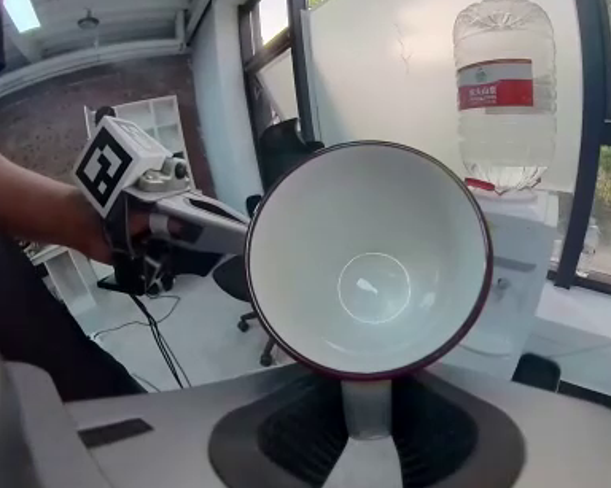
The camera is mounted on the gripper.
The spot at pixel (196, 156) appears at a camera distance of 3253 millimetres.
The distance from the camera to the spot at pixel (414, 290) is 83 millimetres.
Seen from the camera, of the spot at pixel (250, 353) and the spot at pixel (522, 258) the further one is the spot at pixel (250, 353).
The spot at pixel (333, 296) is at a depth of 90 millimetres.
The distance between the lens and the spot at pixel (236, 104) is 2414 millimetres.
